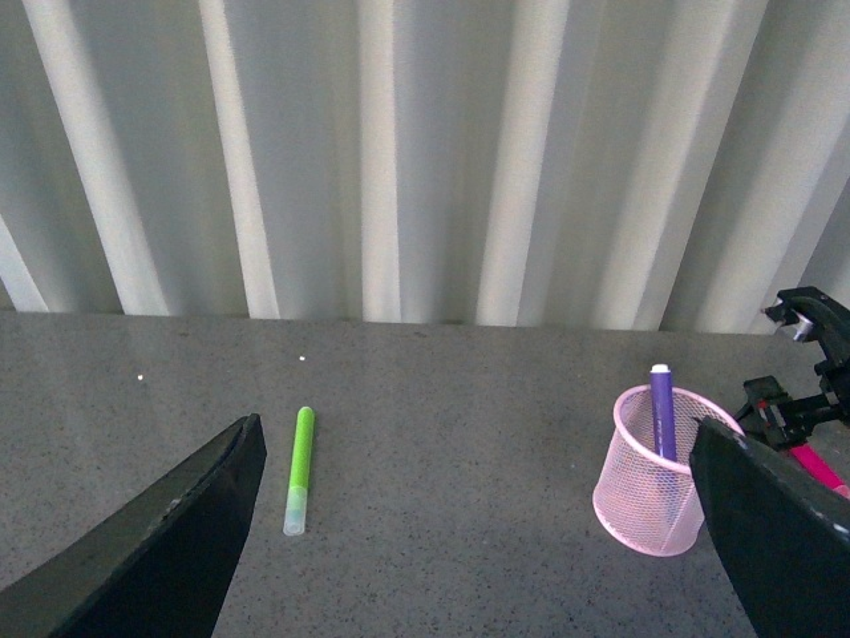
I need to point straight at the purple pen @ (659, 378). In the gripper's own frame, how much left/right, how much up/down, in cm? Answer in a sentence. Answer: It's 16.7 cm right and 16.2 cm down in the gripper's frame.
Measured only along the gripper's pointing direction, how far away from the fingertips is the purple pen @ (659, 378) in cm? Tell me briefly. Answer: 24.6 cm more.
